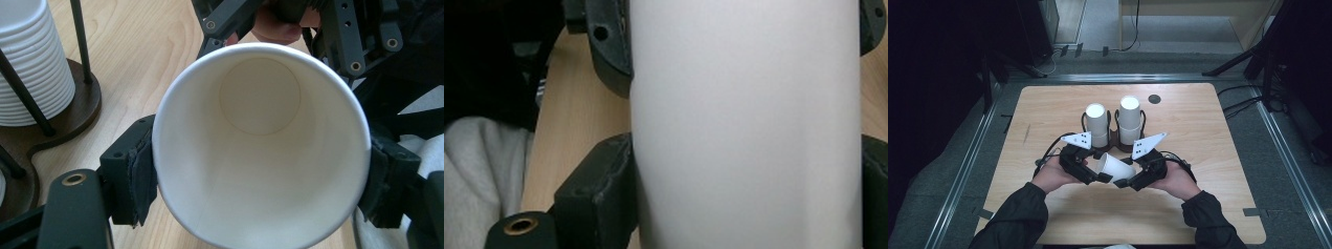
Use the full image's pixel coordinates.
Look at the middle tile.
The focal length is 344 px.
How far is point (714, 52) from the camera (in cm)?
6.9
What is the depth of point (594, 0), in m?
0.089
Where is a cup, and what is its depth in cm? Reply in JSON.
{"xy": [743, 131], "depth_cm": 6.9}
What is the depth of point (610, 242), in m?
0.070
